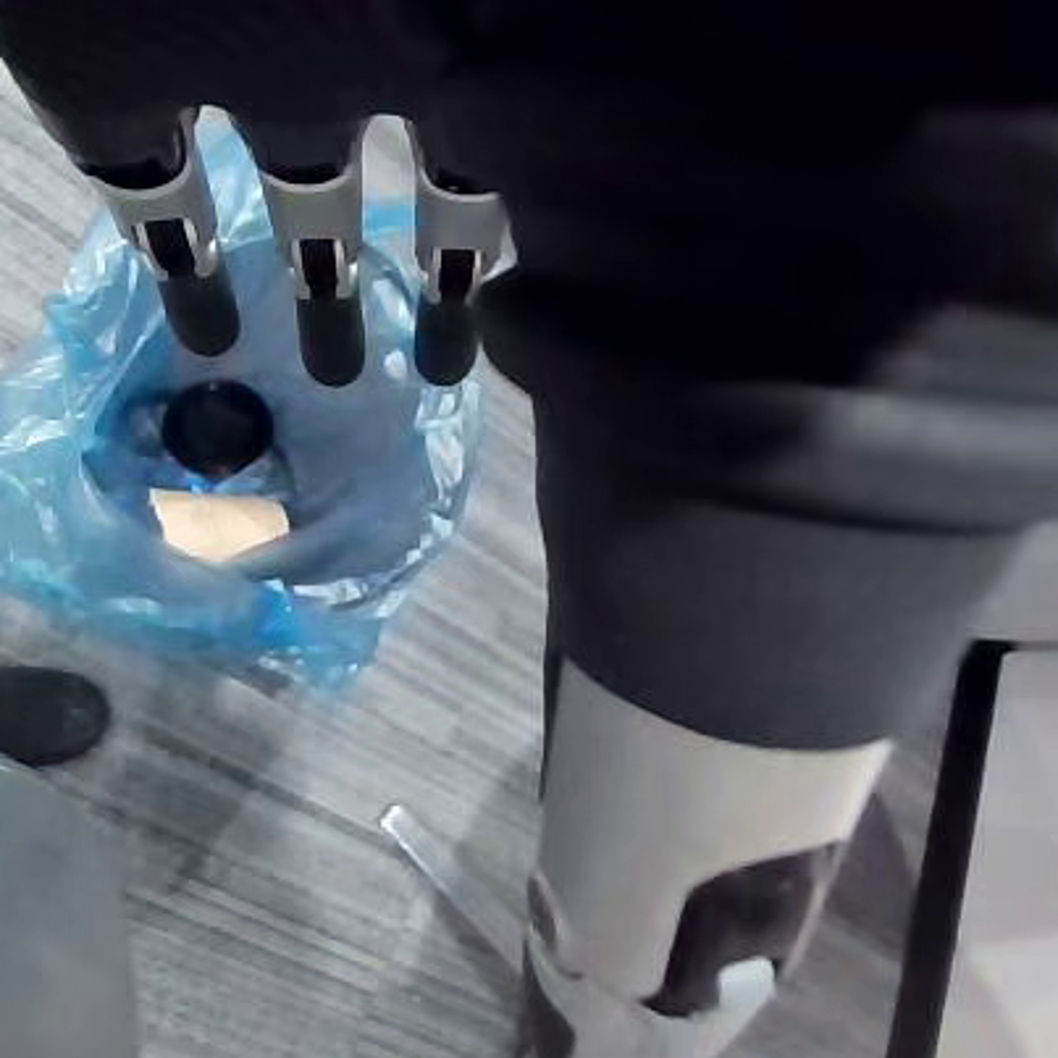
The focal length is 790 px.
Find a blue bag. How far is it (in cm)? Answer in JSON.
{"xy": [56, 481], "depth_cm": 30.8}
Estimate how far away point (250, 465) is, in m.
0.575
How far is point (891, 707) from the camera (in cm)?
7.3
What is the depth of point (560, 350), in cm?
6.4
